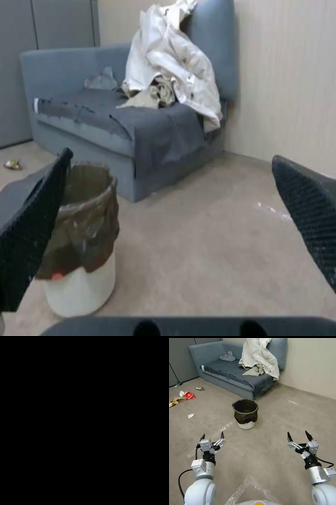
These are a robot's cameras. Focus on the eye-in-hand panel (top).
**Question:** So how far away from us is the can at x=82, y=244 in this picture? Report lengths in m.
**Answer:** It's about 0.51 m away.

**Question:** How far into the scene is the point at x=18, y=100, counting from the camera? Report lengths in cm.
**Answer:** Its depth is about 180 cm.

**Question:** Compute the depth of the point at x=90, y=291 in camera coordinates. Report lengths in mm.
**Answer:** The depth is 558 mm.

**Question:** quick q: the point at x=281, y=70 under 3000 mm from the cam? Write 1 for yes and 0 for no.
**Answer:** 1

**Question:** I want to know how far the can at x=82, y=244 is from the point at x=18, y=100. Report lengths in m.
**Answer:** Best guess: 1.71 m.

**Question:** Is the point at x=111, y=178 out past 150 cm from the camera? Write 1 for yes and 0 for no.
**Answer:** 0

